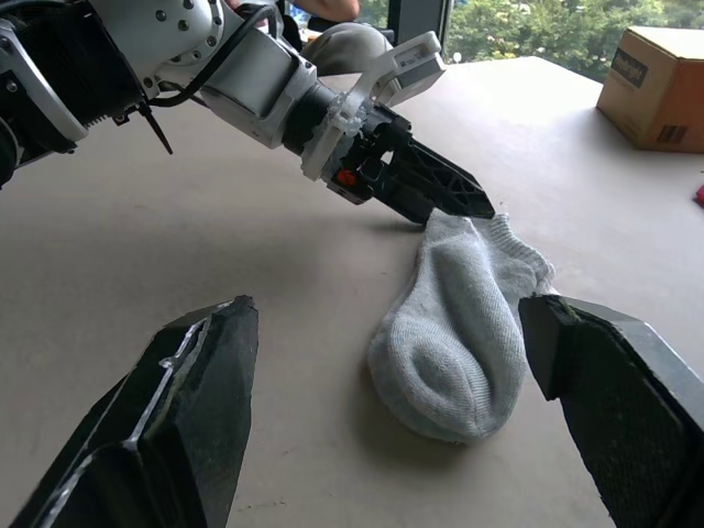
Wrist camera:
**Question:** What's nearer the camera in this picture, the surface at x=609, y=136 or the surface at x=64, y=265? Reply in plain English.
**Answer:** The surface at x=64, y=265 is in front.

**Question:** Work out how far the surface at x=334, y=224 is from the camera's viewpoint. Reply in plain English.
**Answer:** Its depth is about 33.1 cm.

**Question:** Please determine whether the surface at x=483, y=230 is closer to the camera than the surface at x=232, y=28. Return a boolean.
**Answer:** false

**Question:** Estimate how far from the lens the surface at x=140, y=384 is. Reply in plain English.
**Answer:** The depth is 6.5 cm.

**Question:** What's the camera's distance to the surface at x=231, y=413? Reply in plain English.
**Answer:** The surface at x=231, y=413 sits about 7.9 cm away.

